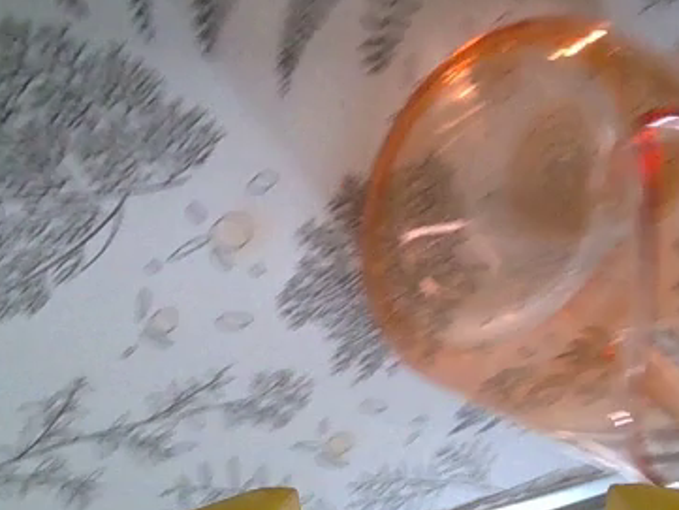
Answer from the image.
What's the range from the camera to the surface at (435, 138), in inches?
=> Around 7.4 in.
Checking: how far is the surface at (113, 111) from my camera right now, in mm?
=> Around 156 mm.
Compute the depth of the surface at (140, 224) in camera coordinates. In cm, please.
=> Around 16.6 cm.
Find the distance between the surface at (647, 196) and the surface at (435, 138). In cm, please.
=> Around 8.3 cm.
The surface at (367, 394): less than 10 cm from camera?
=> No.
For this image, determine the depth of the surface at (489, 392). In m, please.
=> Around 0.226 m.
